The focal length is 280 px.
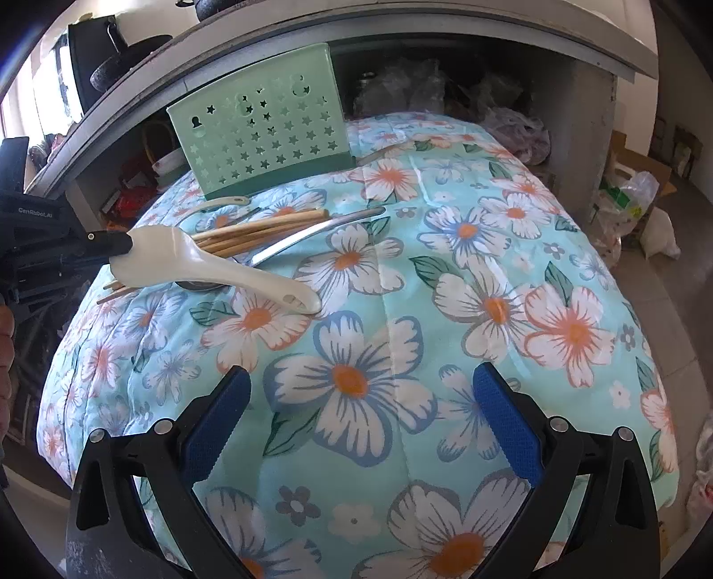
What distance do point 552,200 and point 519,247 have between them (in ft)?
0.330

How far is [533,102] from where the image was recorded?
442mm

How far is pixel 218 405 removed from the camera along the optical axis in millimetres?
79

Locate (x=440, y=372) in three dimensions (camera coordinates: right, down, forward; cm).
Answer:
(3.4, 3.5, 11.5)

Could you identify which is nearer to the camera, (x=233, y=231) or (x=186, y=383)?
(x=186, y=383)

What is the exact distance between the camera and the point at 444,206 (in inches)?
7.91

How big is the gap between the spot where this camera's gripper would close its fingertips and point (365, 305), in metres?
0.031

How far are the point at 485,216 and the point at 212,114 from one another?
0.274m

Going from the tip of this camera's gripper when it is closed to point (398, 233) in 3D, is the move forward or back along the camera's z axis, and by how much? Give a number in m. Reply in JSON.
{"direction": "forward", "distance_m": 0.052}

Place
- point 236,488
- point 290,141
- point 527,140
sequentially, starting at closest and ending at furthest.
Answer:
point 236,488 < point 290,141 < point 527,140

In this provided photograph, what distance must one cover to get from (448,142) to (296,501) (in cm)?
35.3

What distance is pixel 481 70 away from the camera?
0.483 m

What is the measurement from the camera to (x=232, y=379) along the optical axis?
94 mm

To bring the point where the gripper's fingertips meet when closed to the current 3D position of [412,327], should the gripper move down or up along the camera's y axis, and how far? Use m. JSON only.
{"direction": "up", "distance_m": 0.020}

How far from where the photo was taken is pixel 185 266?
4.34 inches

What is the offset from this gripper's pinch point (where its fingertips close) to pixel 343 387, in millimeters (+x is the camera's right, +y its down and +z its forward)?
(-10, 5, -15)

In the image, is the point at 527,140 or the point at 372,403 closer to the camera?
the point at 372,403

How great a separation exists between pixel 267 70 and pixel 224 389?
0.262 meters

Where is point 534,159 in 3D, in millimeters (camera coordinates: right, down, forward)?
(394, -310, 492)

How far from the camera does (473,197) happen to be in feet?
0.682

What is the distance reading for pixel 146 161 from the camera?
2.317 ft

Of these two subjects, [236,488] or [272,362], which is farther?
[272,362]

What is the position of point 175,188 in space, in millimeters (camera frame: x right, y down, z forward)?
(-323, -179, 362)

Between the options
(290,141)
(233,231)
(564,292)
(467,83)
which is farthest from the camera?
(467,83)

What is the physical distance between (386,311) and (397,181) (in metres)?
0.142

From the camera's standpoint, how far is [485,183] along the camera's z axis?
8.81 inches

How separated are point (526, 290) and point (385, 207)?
11.9cm
